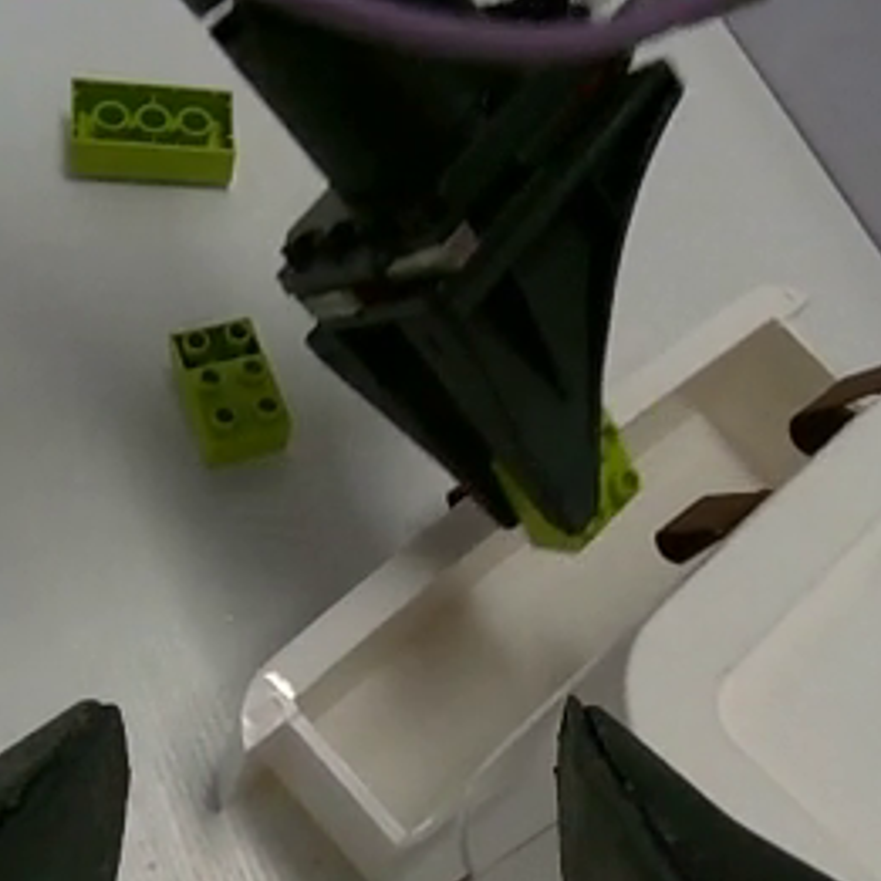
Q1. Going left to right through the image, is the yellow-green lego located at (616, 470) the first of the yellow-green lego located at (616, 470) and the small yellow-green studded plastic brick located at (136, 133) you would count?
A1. no

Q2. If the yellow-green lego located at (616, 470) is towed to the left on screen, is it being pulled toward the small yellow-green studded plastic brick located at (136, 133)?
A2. yes

